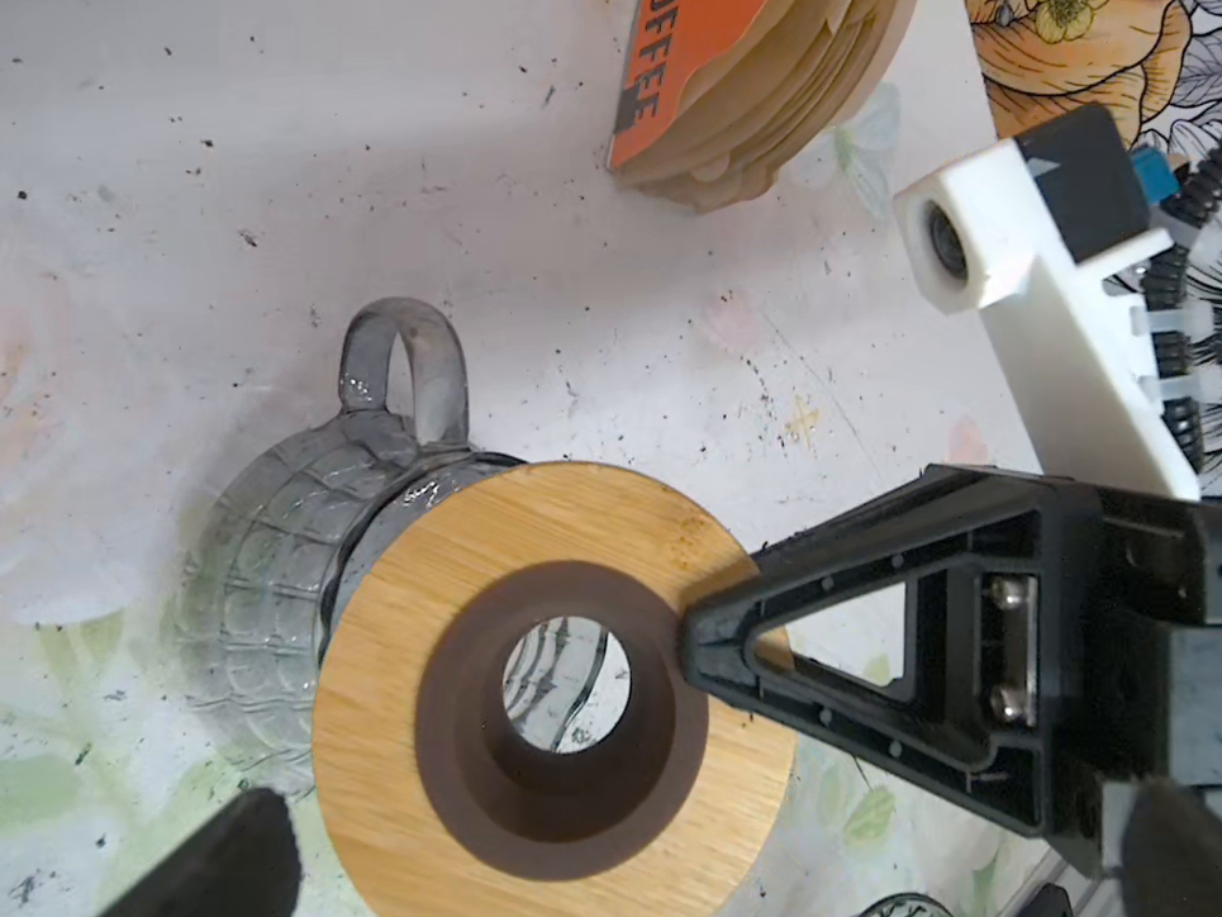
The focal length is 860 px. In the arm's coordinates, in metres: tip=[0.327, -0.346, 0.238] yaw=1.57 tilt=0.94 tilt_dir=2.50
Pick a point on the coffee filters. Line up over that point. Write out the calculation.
Coffee filters: pixel (754, 43)
Where the gripper would land: (387, 729)
Offset right in the picture ≈ 0.141 m
Offset up in the picture ≈ 0.219 m
Picture right, in the arm's axes = (cos(yaw), sin(yaw)) = (cos(1.57), sin(1.57)) = (0.001, 1.000)
Picture up, in the arm's axes = (-sin(yaw), cos(yaw)) = (-1.000, 0.001)
Move = offset right * picture right + offset up * picture up = 0.141 * (0.001, 1.000) + 0.219 * (-1.000, 0.001) = (-0.219, 0.141) m
New position = tip + move = (0.327, -0.346) + (-0.219, 0.141) = (0.108, -0.205) m
Distance to move = sqrt((-0.219)^2 + 0.141^2) = 0.260 m
Lined up already (within 0.02 m)? 0.260 >= 0.02, so no
